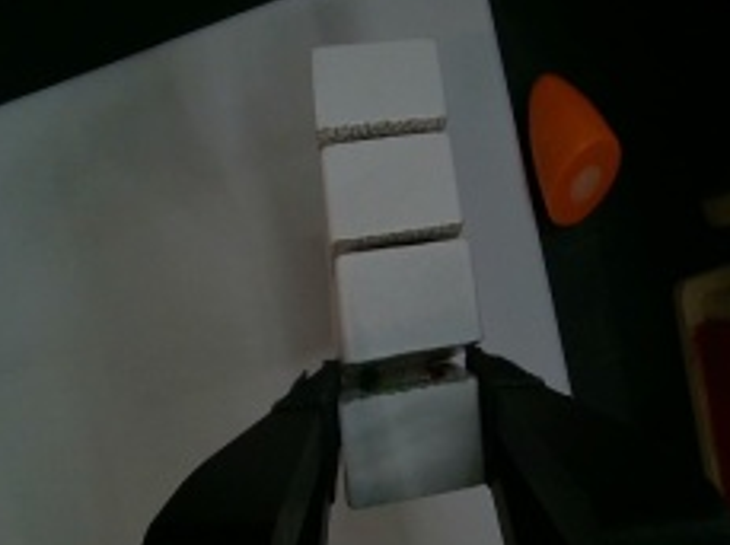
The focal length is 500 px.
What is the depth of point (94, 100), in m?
0.182
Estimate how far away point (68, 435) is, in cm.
18.2
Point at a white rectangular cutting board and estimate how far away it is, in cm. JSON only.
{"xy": [164, 294], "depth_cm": 18.4}
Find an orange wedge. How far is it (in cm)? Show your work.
Pixel: (575, 135)
Edges: (530, 153), (615, 142)
Size in pixels = sqrt((615 - 530)**2 + (153 - 142)**2) = 86 px
Actual size ~ 3.0 cm
Depth = focal length * actual size / size in pixels = 500 * 3.0 / 86 = 17.4 cm
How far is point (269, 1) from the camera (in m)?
0.187
